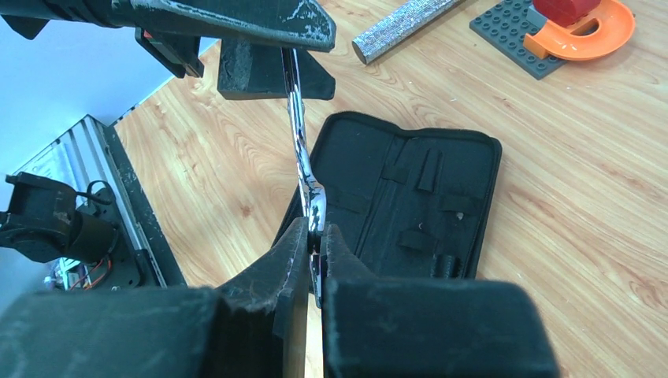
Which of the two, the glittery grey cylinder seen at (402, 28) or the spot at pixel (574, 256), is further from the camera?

glittery grey cylinder seen at (402, 28)

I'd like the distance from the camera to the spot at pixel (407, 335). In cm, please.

3.1

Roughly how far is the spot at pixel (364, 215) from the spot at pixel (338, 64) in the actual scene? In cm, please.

25.3

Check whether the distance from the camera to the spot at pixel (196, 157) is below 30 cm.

No.

